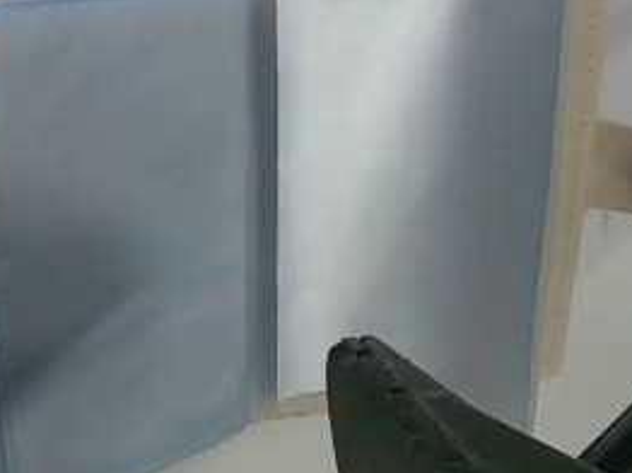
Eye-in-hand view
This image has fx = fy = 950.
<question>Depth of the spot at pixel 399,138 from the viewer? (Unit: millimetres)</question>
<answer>approximately 196 millimetres</answer>
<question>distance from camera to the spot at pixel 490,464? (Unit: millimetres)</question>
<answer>approximately 94 millimetres</answer>
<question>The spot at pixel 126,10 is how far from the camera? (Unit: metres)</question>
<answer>approximately 0.153 metres</answer>
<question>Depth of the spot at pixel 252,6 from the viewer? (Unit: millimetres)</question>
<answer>approximately 171 millimetres</answer>
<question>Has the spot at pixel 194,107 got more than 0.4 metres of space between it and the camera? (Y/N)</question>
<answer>N</answer>
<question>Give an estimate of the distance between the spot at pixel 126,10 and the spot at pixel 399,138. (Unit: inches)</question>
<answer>approximately 2.6 inches</answer>
